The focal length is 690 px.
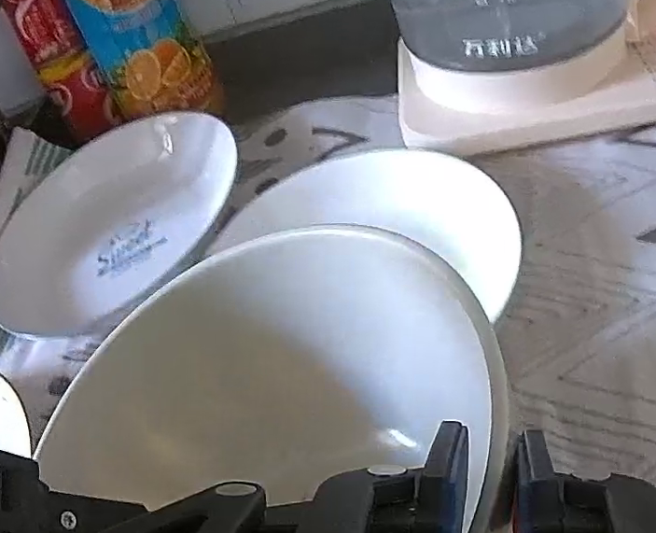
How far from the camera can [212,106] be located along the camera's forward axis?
52.8 cm

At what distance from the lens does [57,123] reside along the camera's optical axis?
1.781ft

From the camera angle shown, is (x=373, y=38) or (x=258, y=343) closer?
(x=258, y=343)

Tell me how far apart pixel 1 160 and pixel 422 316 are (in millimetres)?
478

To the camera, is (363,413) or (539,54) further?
(539,54)

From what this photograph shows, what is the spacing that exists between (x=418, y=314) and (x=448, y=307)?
1.6 centimetres

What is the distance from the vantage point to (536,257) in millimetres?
336

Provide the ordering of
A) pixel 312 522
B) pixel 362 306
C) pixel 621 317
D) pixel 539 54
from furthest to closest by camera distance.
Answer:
1. pixel 539 54
2. pixel 621 317
3. pixel 362 306
4. pixel 312 522

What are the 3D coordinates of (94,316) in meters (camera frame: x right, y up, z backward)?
(-0.148, -0.030, -0.420)

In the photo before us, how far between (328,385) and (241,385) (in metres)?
0.03

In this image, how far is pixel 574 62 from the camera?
363 mm

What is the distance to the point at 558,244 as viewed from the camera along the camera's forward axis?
0.34 metres

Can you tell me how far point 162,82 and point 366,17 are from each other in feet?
0.54

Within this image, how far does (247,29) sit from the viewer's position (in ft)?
1.79

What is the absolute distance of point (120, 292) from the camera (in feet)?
1.43

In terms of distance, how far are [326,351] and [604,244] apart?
187mm

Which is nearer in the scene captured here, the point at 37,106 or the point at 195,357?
the point at 195,357

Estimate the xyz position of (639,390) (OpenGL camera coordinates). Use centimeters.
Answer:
(12.9, -5.3, -26.8)

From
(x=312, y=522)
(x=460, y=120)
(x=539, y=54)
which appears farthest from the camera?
(x=460, y=120)

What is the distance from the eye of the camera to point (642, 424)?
0.26 meters

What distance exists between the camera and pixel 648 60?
1.269 feet

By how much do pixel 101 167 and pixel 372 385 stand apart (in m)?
0.37

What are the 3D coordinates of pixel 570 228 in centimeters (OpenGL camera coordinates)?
(12.4, 2.0, -34.1)
